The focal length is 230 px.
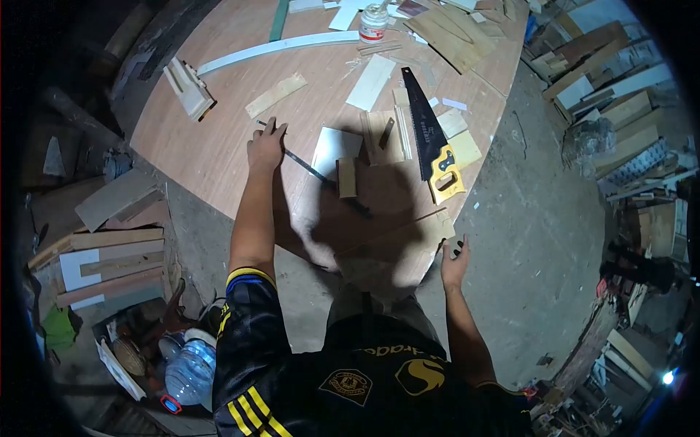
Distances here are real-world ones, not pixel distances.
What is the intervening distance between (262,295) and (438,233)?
1.606ft

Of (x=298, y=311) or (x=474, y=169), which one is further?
(x=298, y=311)

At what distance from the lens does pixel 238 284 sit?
26.4 cm

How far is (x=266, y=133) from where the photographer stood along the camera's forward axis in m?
0.477

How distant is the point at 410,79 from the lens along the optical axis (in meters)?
0.547

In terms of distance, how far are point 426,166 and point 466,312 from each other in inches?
15.26

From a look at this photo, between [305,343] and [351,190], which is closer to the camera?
[351,190]

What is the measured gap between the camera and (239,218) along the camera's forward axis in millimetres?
346

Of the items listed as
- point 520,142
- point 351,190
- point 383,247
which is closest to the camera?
point 351,190

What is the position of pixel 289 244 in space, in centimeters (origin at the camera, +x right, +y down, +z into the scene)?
(-20.2, 5.2, 59.9)

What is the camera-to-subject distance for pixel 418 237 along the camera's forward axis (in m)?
0.611

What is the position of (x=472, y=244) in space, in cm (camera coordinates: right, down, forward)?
(81.6, 13.9, 152.3)

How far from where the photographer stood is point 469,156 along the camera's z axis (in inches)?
22.69

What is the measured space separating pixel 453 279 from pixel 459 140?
1.266 feet

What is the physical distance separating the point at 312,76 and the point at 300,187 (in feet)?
1.081

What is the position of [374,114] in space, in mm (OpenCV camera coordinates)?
(33, -302, 552)

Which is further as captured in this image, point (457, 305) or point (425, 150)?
point (425, 150)

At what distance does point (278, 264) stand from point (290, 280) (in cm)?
13.1

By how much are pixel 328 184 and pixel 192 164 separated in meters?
0.456

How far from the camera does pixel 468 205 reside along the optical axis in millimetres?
1460

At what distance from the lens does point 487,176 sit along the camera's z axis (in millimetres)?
1394

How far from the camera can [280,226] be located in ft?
1.940

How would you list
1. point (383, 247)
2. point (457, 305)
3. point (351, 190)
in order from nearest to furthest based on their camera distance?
point (457, 305) < point (351, 190) < point (383, 247)
